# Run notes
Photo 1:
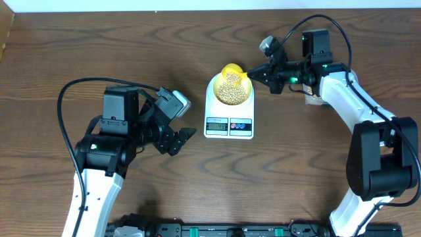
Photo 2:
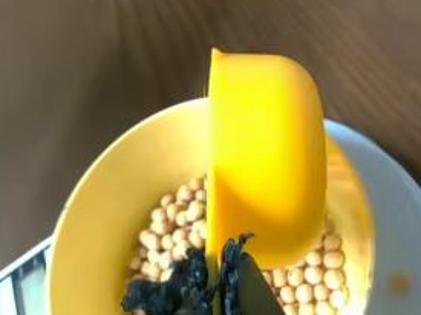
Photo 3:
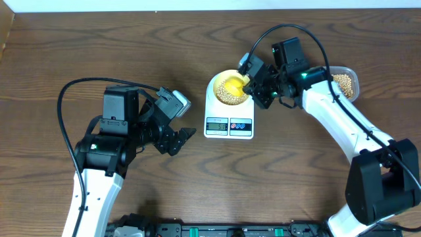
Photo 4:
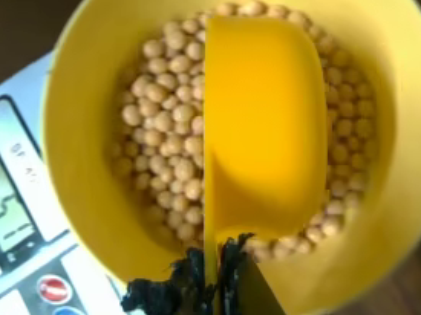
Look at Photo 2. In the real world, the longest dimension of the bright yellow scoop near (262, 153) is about 2in.
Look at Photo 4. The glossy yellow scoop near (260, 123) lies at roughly 4in from the camera.
